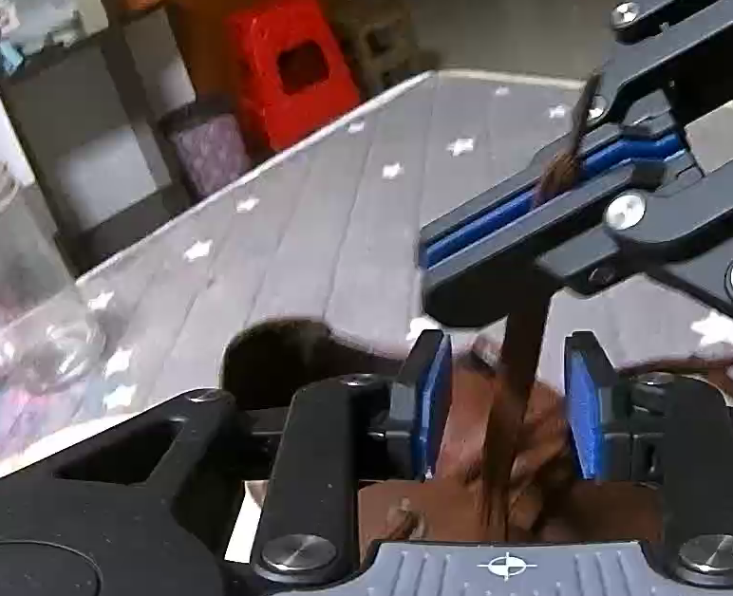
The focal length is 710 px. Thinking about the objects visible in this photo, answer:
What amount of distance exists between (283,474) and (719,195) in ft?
0.253

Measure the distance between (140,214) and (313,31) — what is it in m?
0.825

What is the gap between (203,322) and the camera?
0.458 metres

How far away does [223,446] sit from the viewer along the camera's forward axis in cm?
9.7

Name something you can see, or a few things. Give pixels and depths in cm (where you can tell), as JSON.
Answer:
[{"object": "star-patterned table", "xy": [341, 210], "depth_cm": 52.7}, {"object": "brown lace", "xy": [518, 381]}, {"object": "brown shoe", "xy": [502, 490]}]

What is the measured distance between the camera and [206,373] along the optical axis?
41.1 cm

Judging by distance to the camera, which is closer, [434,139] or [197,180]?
[434,139]

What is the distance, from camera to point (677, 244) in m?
0.105

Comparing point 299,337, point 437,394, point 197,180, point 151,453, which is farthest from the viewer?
point 197,180

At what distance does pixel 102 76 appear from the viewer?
2060 mm

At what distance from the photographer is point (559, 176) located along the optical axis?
13.4cm

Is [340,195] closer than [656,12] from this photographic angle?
No

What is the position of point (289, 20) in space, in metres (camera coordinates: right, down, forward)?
(-0.271, -0.873, 2.156)

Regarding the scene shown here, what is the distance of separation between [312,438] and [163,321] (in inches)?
15.78

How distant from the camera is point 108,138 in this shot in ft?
7.102

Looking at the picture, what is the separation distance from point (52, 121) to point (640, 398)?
2.244m

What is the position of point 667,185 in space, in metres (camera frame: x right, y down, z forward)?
(0.054, -0.020, 0.119)

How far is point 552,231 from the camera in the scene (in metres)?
0.132
